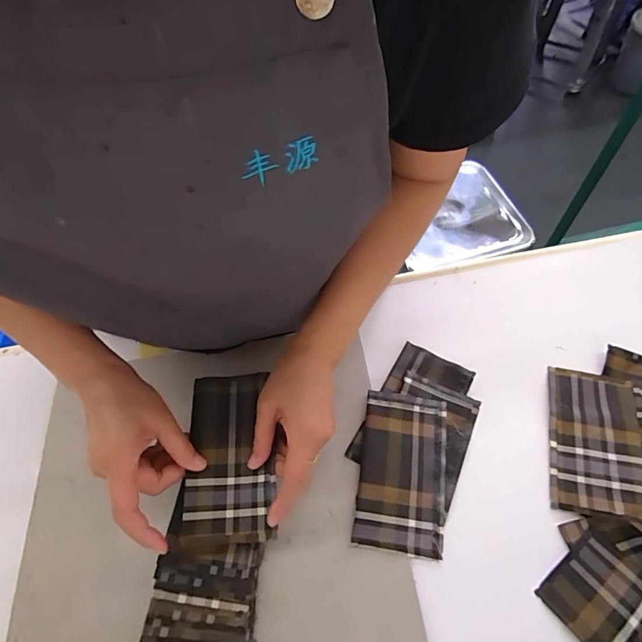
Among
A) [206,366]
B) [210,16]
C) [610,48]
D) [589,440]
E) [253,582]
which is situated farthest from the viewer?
[610,48]

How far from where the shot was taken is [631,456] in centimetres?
40.7

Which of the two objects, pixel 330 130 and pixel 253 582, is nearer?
pixel 330 130

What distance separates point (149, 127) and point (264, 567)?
0.379m

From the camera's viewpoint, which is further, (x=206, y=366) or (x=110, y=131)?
(x=206, y=366)

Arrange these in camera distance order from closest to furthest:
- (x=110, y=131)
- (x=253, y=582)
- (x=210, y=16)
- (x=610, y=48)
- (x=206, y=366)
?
(x=210, y=16)
(x=110, y=131)
(x=253, y=582)
(x=206, y=366)
(x=610, y=48)

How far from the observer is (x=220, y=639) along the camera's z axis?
349 mm

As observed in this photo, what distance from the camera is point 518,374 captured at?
1.546ft

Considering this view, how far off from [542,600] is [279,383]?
0.970ft

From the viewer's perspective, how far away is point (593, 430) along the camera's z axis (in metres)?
0.426

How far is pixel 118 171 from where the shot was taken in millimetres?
190

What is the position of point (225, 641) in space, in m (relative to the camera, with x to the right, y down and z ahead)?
(-0.080, 0.270, 0.349)

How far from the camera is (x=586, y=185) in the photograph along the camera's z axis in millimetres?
1161

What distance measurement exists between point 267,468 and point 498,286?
1.223ft

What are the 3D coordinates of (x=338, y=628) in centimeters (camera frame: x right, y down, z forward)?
(1.5, 26.4, 35.5)

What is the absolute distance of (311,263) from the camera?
314 mm

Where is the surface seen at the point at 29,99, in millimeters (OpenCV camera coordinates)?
(-115, -87, 162)

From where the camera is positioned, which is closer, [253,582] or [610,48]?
[253,582]

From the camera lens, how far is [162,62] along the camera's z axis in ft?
0.511

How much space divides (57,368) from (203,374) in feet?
0.694

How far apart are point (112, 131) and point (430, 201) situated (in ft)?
0.877

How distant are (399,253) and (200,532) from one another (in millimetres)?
303

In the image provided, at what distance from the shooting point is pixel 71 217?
0.206m
